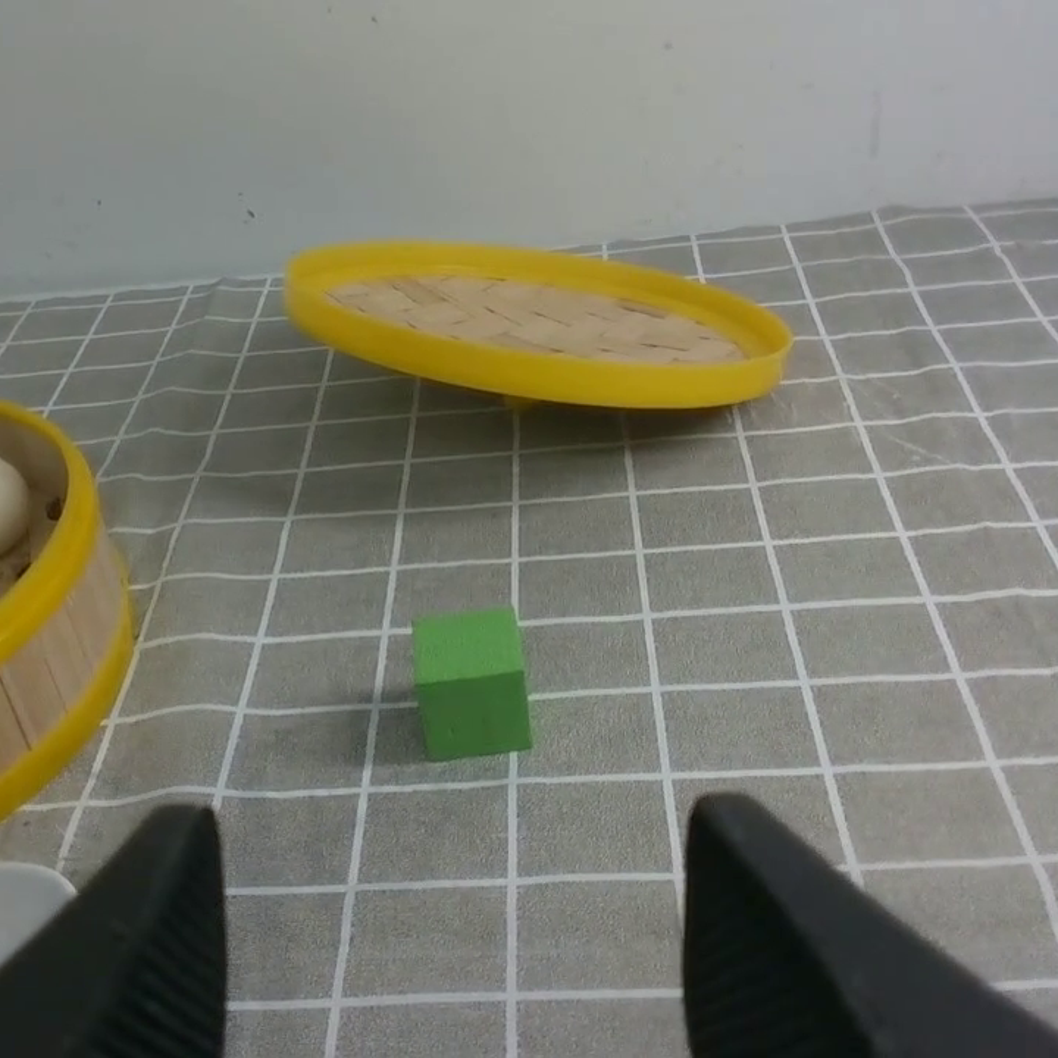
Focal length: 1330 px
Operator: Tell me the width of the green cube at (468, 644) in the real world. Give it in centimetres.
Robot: It's about 3.4 cm across.
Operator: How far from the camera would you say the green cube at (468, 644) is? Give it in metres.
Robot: Around 0.425 m.
